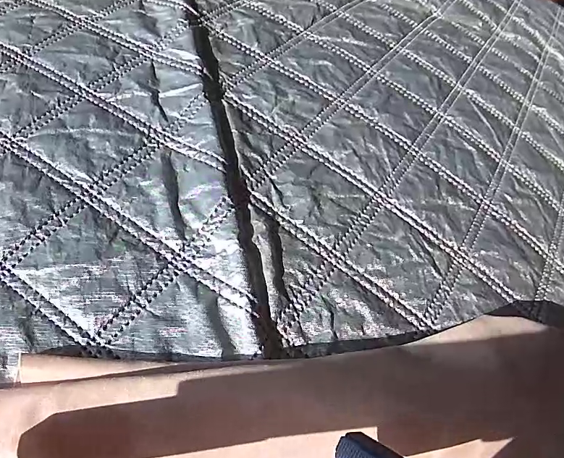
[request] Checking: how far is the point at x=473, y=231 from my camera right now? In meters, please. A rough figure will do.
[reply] 0.28 m
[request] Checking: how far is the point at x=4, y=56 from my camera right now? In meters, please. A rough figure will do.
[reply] 0.26 m
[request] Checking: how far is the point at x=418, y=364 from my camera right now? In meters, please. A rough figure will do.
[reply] 0.18 m
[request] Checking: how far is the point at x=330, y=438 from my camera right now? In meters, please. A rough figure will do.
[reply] 0.16 m
